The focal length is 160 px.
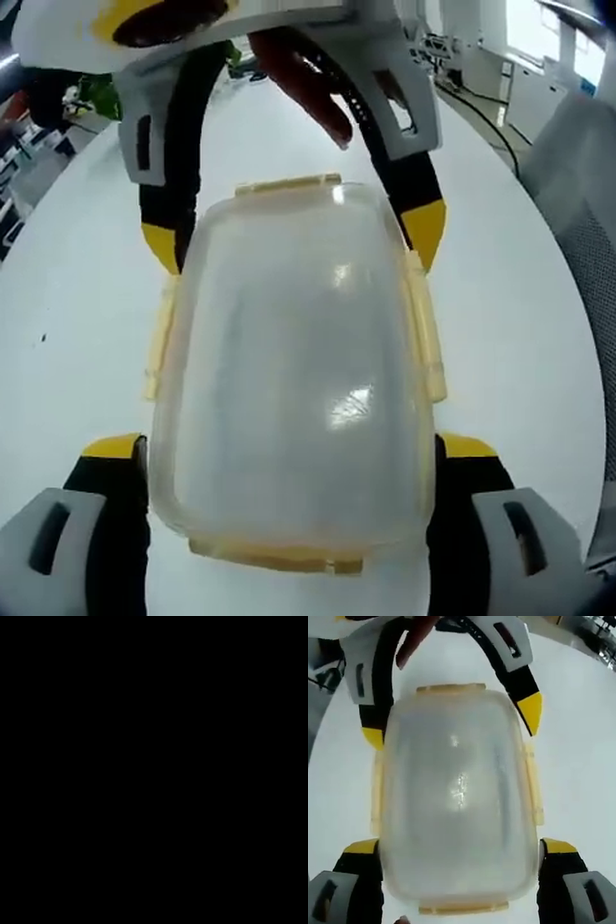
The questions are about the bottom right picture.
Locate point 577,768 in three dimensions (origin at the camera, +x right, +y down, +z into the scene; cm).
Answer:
(16.9, -0.1, 18.5)

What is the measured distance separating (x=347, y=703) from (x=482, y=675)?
0.800 feet

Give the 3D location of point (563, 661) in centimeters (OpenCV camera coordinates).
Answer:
(27.2, -28.7, 27.7)

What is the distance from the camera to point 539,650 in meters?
0.28

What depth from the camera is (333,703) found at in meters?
0.21

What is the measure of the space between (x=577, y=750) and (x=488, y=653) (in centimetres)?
20.8

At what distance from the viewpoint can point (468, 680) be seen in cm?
22.1

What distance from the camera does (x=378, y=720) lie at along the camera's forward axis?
0.10 meters

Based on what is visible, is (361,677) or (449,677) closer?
(361,677)

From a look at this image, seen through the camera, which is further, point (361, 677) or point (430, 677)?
point (430, 677)

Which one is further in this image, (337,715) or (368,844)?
(337,715)

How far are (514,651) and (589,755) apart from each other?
0.22 m

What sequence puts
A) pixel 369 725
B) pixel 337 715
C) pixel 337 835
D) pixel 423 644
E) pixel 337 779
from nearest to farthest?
1. pixel 369 725
2. pixel 337 835
3. pixel 337 779
4. pixel 337 715
5. pixel 423 644

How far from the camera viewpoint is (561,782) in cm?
17.8

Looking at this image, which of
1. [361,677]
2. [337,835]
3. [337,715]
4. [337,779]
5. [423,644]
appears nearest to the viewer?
[361,677]

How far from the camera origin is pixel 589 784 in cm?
17.8

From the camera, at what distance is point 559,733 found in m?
0.20

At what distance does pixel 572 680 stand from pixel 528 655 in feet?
1.04

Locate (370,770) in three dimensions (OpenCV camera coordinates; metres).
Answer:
(-0.115, 0.001, 0.173)

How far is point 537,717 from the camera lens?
103 millimetres

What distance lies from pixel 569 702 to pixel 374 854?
0.35 metres

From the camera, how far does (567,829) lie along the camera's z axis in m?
0.16

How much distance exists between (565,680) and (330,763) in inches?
18.38
